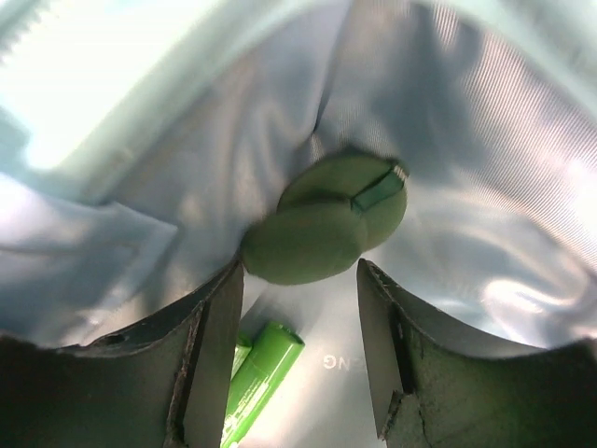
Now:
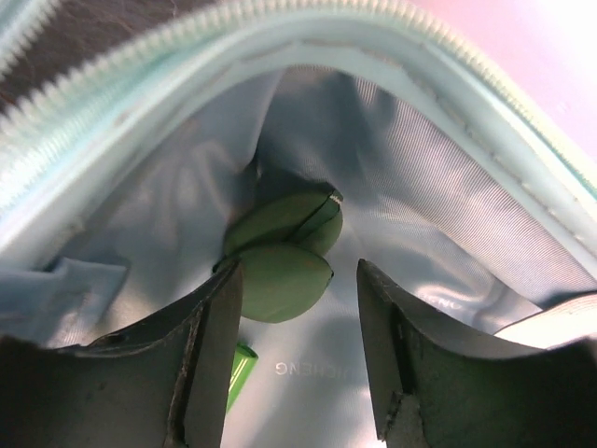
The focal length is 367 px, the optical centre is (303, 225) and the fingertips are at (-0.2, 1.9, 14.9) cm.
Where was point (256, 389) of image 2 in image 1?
[301, 382]
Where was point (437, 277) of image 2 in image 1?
[516, 273]
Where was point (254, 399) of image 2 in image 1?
[298, 392]
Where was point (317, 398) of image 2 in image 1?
[364, 396]
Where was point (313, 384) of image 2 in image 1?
[362, 381]
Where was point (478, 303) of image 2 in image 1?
[568, 307]
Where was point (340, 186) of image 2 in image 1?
[407, 156]
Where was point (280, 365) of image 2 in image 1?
[328, 358]
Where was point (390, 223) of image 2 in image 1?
[462, 207]
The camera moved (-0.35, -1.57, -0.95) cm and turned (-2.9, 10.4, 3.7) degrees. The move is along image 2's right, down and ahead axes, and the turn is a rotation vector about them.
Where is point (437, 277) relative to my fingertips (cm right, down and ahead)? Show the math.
Match in image 1: (516, 273)
Lens distortion: small
Corrected for the turn = (516, 273) rotated by (2.9, -10.4, -3.7) degrees = (436, 240)
Parallax in y = 240 − 277 = -37 px
Pixels from centre = 240 − 225 = 15 px
Depth = (focal length × move down − pixels from centre × move ahead) ÷ parallax = (367 × (-1.57) − 15 × (-0.95)) ÷ (-37) = (-576.19 − (-14.25)) ÷ (-37) = -561.94 ÷ (-37) = 15.2 cm
Right of the camera = (x − centre x) × depth ÷ focal length = (437 − 303) × 15.2 ÷ 367 = 5.5 cm
Down from the camera = (y − centre y) × depth ÷ focal length = (277 − 225) × 15.2 ÷ 367 = 2.2 cm
From the fingertips = (right, down, depth) − fingertips = (5.5, 2.2, 15.2) − (-0.2, 1.9, 14.9) = (5.7, 0.3, 0.3) cm
Between the fingers? no
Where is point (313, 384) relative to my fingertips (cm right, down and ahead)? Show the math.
Match in image 1: (362, 381)
Lens distortion: small
Corrected for the turn = (362, 381) rotated by (2.9, -10.4, -3.7) degrees = (303, 356)
Parallax in y = 356 − 384 = -28 px
Pixels from centre = 356 − 225 = 131 px
Depth = (focal length × move down − pixels from centre × move ahead) ÷ parallax = (367 × (-1.57) − 131 × (-0.95)) ÷ (-28) = (-576.19 − (-124.45)) ÷ (-28) = -451.74 ÷ (-28) = 16.1 cm
Right of the camera = (x − centre x) × depth ÷ focal length = (313 − 303) × 16.1 ÷ 367 = 0.4 cm
Down from the camera = (y − centre y) × depth ÷ focal length = (384 − 225) × 16.1 ÷ 367 = 7.0 cm
From the fingertips = (right, down, depth) − fingertips = (0.4, 7.0, 16.1) − (-0.2, 1.9, 14.9) = (0.6, 5.1, 1.2) cm
Between the fingers? no
